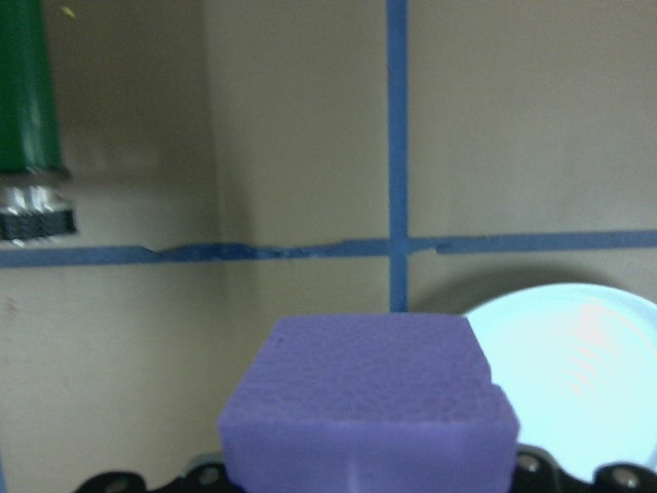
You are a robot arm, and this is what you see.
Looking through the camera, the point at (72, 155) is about 24.6 centimeters away.
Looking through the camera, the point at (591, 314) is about 26.9 centimeters away.
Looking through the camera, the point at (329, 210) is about 25.5 centimeters away.
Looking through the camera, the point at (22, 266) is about 25.7 centimeters away.
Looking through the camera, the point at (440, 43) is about 23.8 centimeters away.
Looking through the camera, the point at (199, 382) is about 27.5 centimeters away.
